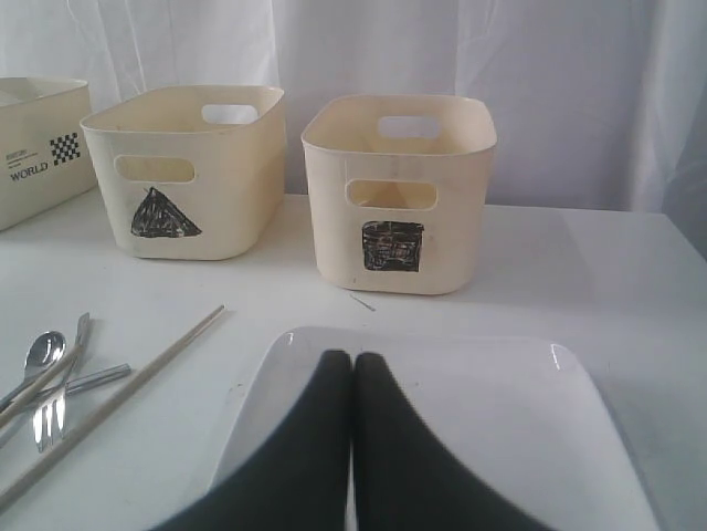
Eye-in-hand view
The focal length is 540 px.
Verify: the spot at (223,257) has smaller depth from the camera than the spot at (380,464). nope
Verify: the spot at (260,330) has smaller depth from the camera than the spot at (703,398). nope
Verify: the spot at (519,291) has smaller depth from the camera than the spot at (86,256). yep
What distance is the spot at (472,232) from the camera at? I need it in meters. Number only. 0.494
